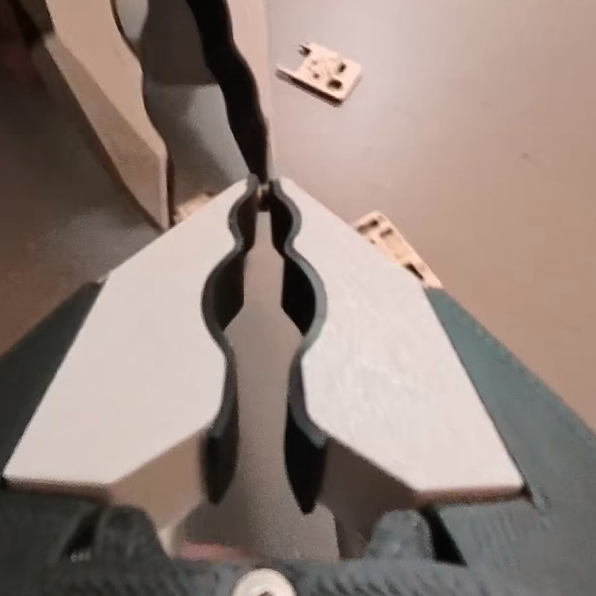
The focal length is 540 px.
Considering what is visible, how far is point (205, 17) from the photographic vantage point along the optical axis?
170mm

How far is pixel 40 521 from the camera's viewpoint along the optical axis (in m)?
0.062

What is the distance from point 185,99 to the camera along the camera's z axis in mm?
216

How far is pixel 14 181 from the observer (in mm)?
195

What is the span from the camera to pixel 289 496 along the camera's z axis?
6.87 inches

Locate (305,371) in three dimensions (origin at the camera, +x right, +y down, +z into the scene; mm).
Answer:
(1, 10, 81)

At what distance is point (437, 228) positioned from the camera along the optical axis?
21.1cm

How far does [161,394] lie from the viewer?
0.076 metres

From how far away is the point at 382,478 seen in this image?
70 millimetres

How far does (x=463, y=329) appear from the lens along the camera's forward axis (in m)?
0.089

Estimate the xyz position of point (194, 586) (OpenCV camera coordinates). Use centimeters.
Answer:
(-1.0, 2.6, 5.5)
